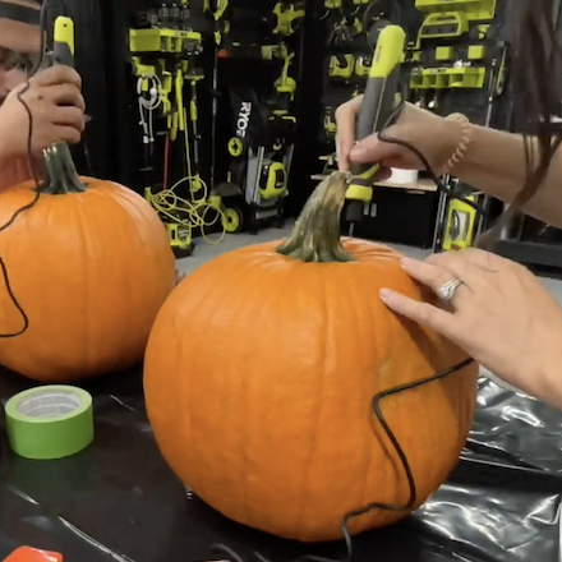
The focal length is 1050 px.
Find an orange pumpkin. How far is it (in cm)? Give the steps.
Location: (303, 383)
Edge pixels: (183, 284), (433, 491)
Apparent span = sqrt((433 - 183)**2 + (491 - 284)**2) = 325 px
Physical span ~ 27.7 cm
Depth = focal length * physical span / apparent span = 1050 * 27.7 / 325 = 89.5 cm
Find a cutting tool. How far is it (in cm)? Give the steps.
Location: (376, 114)
Edge pixels: (350, 234), (396, 24)
Apparent span = sqrt((396 - 350)**2 + (234 - 24)**2) = 215 px
Physical span ~ 18.9 cm
Depth = focal length * physical span / apparent span = 1050 * 18.9 / 215 = 92.3 cm
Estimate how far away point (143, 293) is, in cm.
120.7
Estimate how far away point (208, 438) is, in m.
0.918
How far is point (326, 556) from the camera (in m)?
0.920
